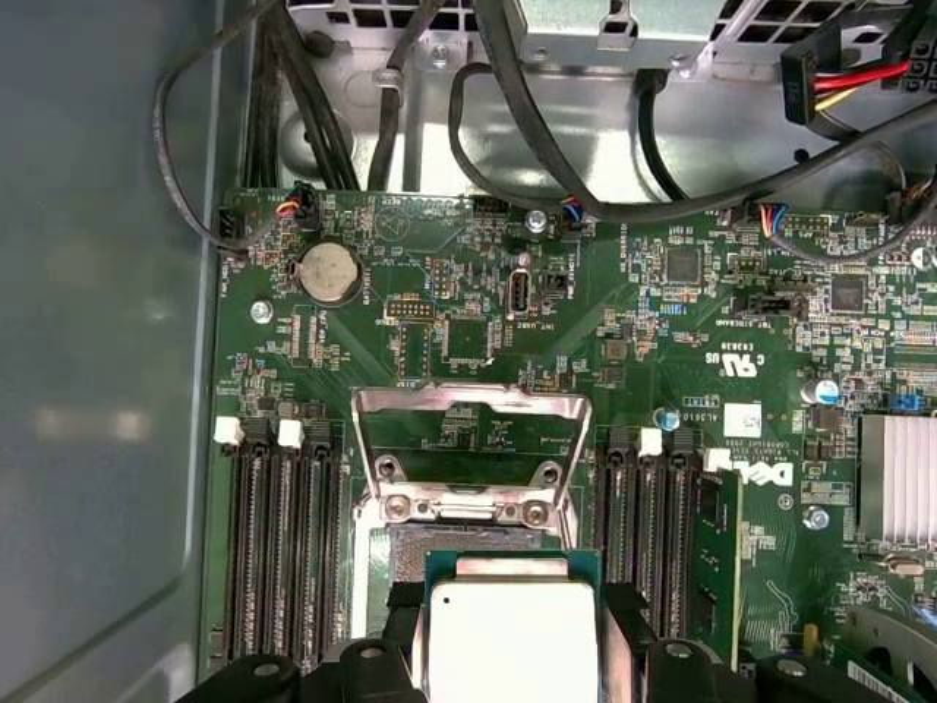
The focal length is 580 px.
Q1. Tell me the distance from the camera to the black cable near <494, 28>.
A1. 13.1 cm

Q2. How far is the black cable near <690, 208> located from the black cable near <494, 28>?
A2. 9.8 cm

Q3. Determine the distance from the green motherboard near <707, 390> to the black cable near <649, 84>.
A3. 11.3 cm

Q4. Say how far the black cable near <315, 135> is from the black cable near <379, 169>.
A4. 2.6 cm

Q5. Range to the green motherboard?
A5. 20.0 cm

